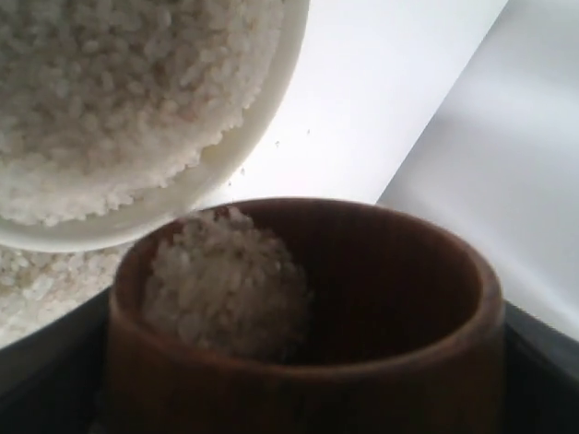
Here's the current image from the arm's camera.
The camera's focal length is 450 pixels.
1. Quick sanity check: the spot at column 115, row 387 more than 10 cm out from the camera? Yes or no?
no
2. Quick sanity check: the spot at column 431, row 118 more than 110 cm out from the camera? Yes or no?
no
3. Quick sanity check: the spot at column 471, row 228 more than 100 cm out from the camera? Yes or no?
no
